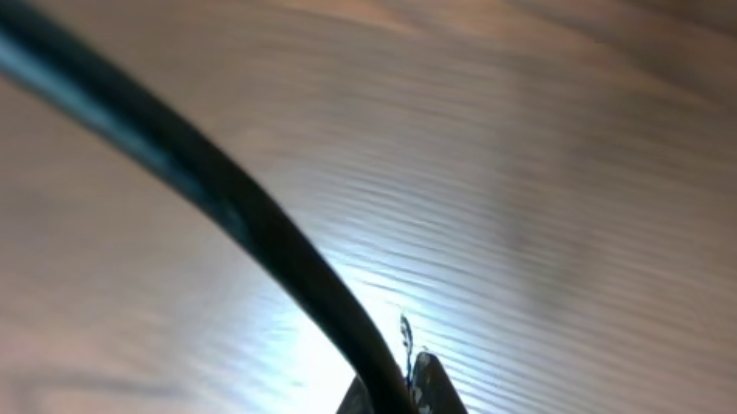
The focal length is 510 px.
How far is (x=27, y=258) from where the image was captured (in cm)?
25.9

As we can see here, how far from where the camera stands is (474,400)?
20.0cm

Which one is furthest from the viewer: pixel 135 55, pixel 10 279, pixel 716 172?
pixel 10 279

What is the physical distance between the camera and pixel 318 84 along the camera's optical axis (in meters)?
0.206

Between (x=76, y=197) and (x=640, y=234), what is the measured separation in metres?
0.248

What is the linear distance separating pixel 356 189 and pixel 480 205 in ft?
0.165

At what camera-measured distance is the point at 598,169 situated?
17.9 cm

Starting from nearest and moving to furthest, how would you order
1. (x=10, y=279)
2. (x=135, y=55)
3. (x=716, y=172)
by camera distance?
1. (x=716, y=172)
2. (x=135, y=55)
3. (x=10, y=279)

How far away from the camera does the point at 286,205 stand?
8.47 inches

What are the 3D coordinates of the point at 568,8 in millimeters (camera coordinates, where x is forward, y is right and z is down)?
(177, 71, -71)

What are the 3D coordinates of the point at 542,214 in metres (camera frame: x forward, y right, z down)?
(0.186, 0.065, 0.003)

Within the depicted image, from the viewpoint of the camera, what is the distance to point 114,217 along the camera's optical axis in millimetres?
241

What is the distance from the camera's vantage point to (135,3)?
22.7cm

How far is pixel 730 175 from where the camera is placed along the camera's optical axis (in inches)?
6.57

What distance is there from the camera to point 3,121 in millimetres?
255

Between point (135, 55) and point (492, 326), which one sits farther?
point (135, 55)

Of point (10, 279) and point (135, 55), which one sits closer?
point (135, 55)

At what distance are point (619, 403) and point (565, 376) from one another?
0.073 ft

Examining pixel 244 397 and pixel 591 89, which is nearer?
pixel 591 89

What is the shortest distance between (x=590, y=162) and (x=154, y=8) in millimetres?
193

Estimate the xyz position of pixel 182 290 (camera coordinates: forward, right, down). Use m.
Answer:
(0.235, -0.086, 0.039)

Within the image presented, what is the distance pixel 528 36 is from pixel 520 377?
0.426 ft

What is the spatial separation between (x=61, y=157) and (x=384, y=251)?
16.4cm
